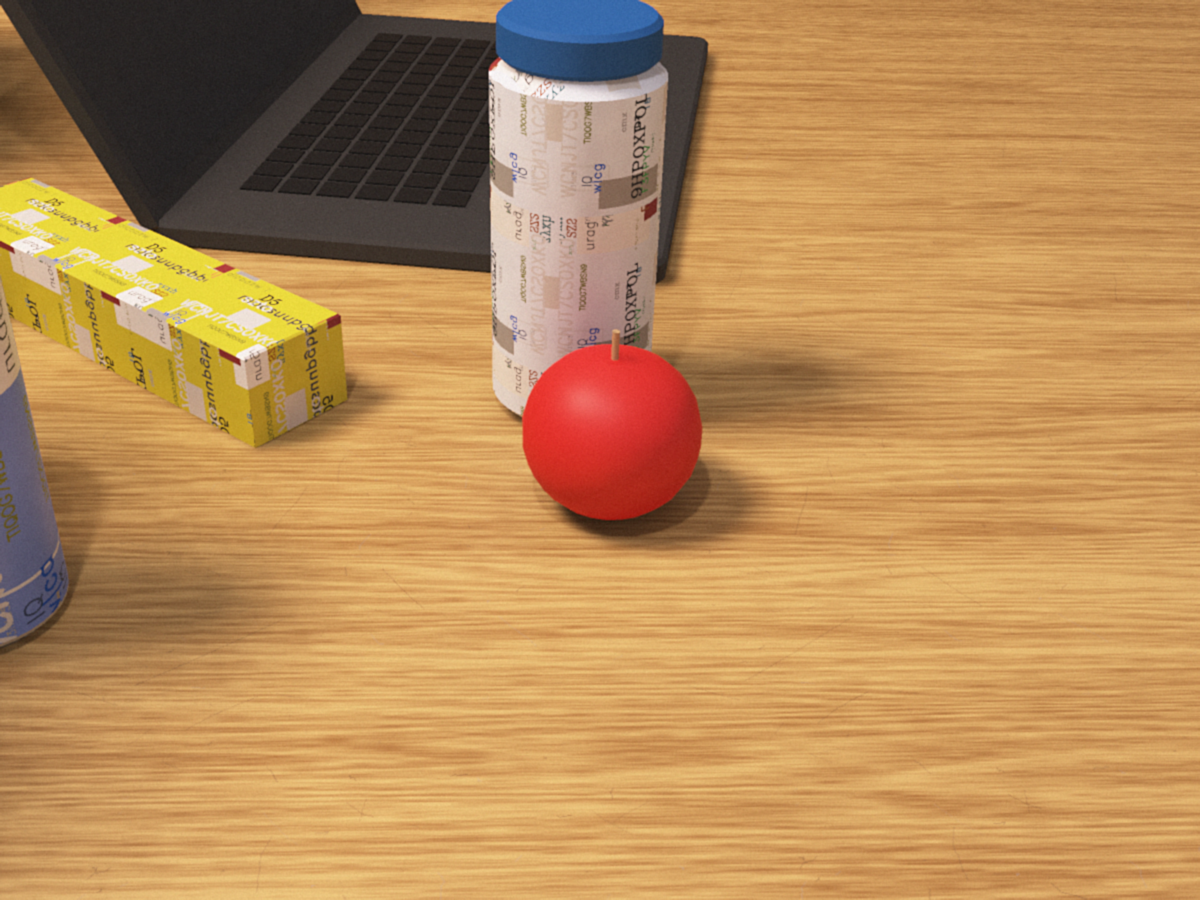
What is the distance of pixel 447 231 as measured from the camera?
635 mm

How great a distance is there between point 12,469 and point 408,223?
0.956ft

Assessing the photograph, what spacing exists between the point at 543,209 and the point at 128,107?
27.5cm

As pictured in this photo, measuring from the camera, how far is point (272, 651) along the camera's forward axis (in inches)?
16.11

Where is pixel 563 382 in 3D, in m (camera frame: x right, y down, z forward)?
(-0.012, -0.022, 0.445)

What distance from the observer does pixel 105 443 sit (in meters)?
0.50

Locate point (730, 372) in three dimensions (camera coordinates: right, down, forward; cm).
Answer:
(5.3, -3.1, 55.8)

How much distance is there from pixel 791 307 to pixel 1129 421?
15.1cm

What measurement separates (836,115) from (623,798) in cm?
55.8

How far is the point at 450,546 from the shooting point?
45.5 centimetres

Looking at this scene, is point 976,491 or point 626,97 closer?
point 626,97

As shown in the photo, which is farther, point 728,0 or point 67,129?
point 728,0

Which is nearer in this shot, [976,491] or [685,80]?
[976,491]

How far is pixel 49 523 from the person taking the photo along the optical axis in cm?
40.6

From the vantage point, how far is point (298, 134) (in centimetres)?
73.1

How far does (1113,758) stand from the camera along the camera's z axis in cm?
38.3

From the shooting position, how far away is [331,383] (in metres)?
0.52

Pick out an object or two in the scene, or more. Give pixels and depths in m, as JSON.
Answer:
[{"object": "laptop", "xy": [304, 123], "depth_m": 0.747}, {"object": "box", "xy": [168, 315], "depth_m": 0.503}]
